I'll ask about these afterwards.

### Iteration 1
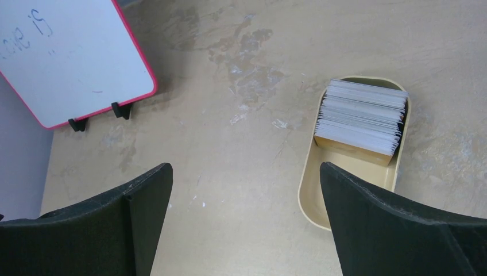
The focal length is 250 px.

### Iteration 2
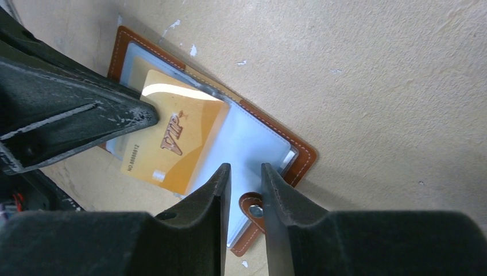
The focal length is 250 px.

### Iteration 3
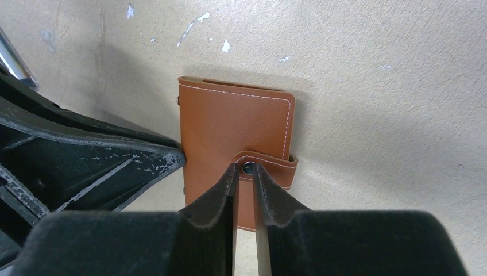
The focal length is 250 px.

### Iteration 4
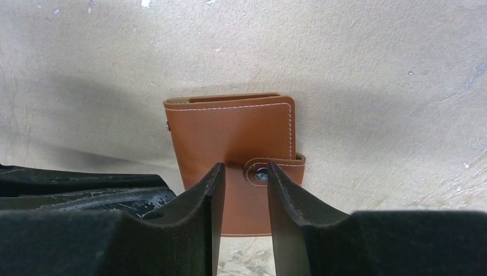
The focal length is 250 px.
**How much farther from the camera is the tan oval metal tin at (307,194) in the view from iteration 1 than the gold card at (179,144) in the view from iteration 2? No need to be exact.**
6 inches

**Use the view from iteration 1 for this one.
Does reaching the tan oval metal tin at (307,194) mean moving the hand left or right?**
right

